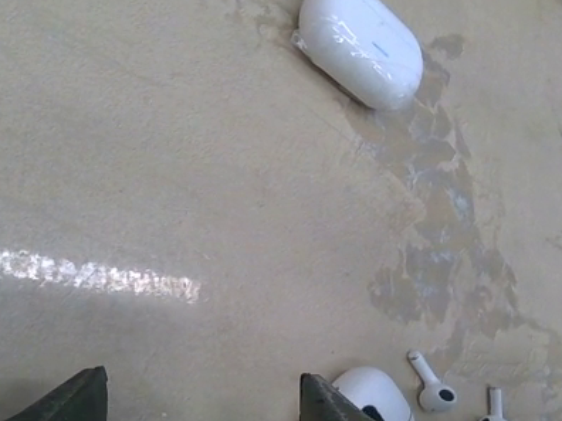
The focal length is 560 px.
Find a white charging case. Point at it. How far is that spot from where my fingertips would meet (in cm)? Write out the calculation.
Where the fingertips would meet: at (201, 383), depth ≈ 14.8 cm
White charging case: at (351, 36), depth ≈ 22.5 cm
Forward = object depth - fingertip depth = 22.5 - 14.8 = 7.7 cm
Right of the fingertips ≈ 5.7 cm
Down from the fingertips ≈ -12.9 cm
Total distance = √(forward² + right² + down²) = √(7.7² + 5.7² + (-12.9)²) = 16.1 cm
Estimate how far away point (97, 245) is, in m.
0.18
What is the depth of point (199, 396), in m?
0.20
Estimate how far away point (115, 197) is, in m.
0.18
